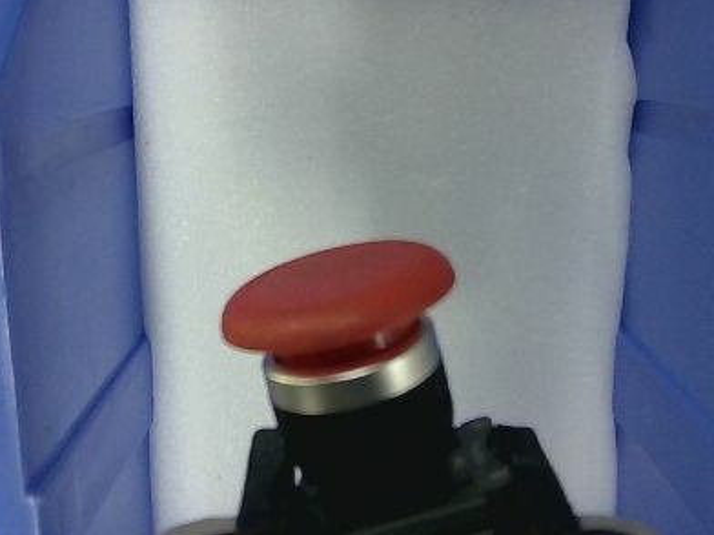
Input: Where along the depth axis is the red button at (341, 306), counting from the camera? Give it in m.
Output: The depth is 0.151 m.
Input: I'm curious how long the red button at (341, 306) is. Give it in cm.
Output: It's 4.5 cm long.
